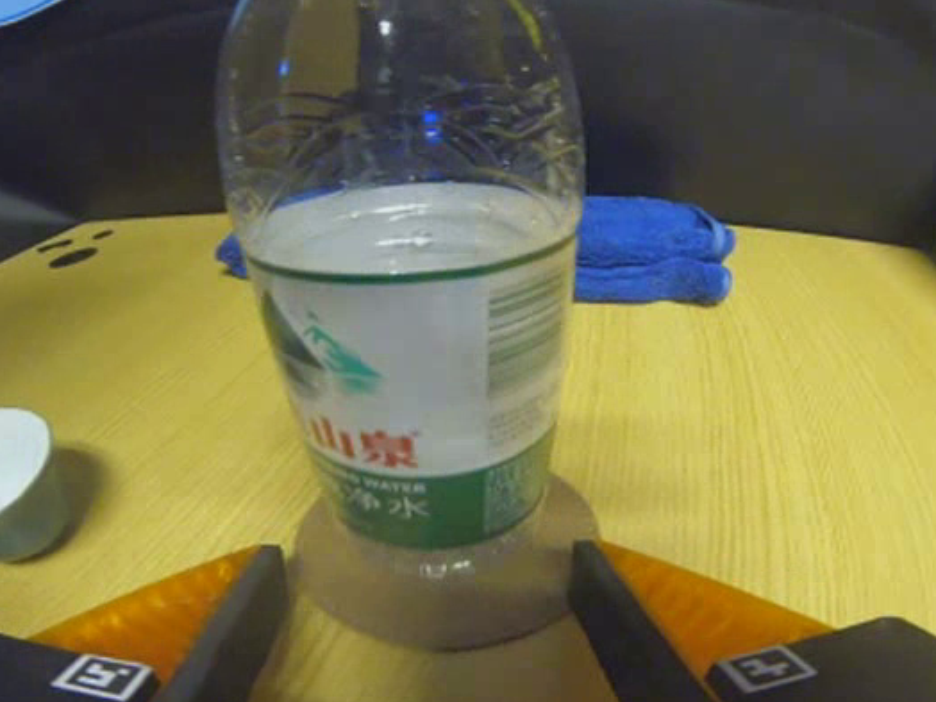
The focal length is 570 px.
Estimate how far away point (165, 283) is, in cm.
39.9
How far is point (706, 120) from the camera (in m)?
0.372
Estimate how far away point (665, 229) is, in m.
0.327
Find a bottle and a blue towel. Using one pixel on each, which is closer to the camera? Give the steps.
Bottle: at (397, 86), depth ~ 7.6 cm
Blue towel: at (652, 243), depth ~ 31.0 cm
Compare the depths: 7.6 < 31.0
Closer to the camera: bottle
